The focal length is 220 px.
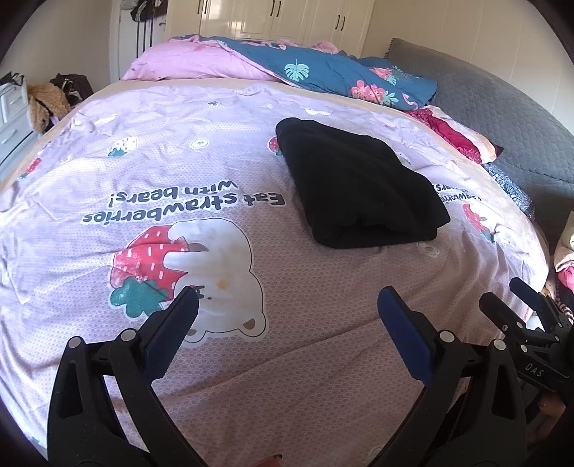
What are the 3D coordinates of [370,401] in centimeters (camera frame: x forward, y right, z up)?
(12.3, 6.5, -13.4)

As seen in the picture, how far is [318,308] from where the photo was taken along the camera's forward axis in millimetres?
183

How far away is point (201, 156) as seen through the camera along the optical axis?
32.5 centimetres

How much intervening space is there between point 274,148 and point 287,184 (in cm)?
10.4

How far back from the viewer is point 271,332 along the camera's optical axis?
161mm

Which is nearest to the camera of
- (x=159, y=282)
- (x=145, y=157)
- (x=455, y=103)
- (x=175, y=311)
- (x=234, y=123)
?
(x=175, y=311)

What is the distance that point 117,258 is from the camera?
0.584 ft

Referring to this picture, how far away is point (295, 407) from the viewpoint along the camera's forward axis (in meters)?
0.12

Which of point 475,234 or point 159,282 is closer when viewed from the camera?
point 159,282

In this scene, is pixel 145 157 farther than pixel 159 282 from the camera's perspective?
Yes

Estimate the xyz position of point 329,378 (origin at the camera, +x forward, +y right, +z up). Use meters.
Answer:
(0.137, 0.032, -0.113)

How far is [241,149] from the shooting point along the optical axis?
36.0cm

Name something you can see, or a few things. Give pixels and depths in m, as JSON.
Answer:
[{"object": "pink printed bedspread", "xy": [179, 172], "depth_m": 0.291}, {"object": "black garment", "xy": [358, 187], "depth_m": 0.237}]

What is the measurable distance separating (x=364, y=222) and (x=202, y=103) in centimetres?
50.3

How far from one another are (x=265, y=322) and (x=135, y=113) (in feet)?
1.85

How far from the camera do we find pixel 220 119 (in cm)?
41.9

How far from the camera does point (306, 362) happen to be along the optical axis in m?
0.15

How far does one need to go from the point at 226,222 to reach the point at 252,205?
0.138 ft
